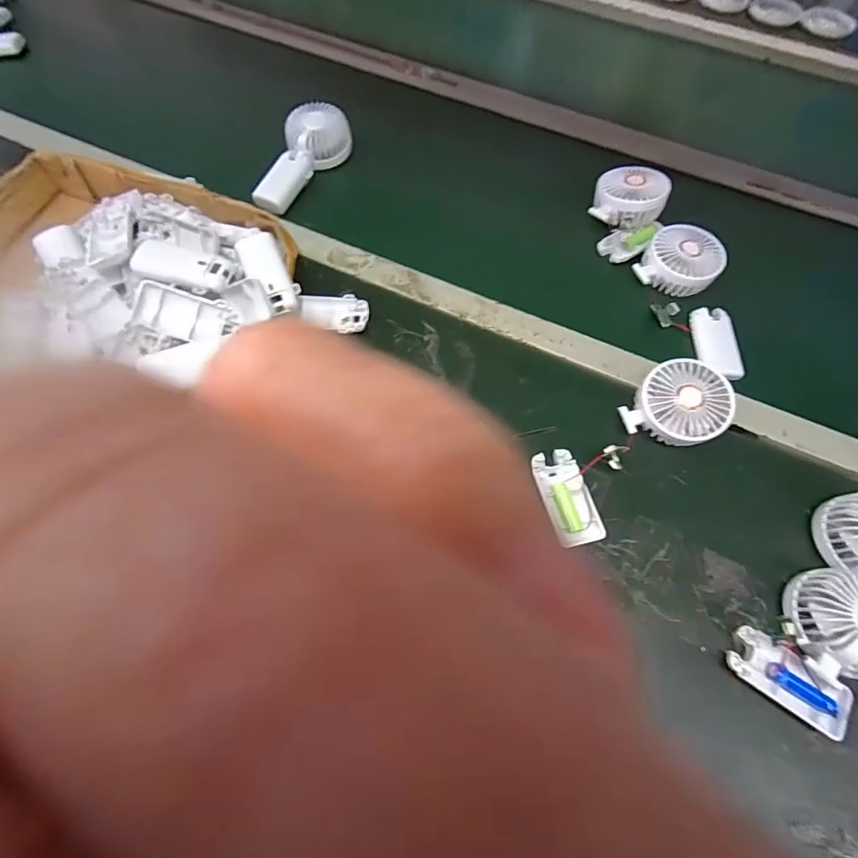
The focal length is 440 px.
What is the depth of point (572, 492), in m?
0.433
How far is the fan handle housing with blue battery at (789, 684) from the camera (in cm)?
37.4
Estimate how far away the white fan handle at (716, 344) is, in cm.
52.2
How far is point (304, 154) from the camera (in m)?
0.564
